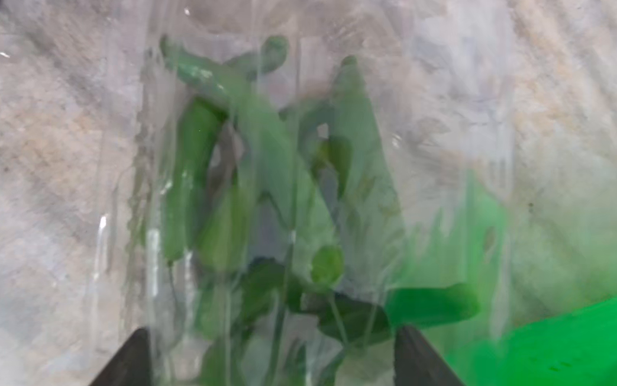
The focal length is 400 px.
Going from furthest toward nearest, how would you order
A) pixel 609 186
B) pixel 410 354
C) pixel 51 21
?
pixel 609 186 > pixel 51 21 > pixel 410 354

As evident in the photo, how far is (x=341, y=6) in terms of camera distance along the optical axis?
19.9cm

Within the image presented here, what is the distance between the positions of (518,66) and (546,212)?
0.091 metres

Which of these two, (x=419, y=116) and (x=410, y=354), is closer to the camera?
(x=410, y=354)

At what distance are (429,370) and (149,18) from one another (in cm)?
15.3

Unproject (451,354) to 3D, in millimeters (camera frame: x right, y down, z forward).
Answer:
(74, 77, 233)

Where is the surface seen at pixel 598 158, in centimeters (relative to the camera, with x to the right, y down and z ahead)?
(20.7, -2.6, 30.5)

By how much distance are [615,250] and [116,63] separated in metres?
0.352

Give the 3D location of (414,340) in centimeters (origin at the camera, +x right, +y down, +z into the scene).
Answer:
(2.3, 2.9, 9.6)

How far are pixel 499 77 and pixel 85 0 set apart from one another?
0.779 feet

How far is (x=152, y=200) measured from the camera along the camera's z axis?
0.164 meters

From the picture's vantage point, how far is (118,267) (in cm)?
16.0

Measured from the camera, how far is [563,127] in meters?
0.286

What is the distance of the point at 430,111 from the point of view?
230 millimetres

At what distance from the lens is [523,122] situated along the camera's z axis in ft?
0.876

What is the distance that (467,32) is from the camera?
0.241 metres

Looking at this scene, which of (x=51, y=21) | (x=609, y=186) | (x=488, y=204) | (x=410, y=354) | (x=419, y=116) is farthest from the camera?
(x=609, y=186)

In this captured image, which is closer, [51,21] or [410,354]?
[410,354]

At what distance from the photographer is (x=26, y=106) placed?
13.9cm

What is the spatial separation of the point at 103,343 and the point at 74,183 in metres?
0.059

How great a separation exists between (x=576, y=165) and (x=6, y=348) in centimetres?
33.9

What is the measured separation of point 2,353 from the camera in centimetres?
14.5

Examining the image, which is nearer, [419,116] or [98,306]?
[98,306]
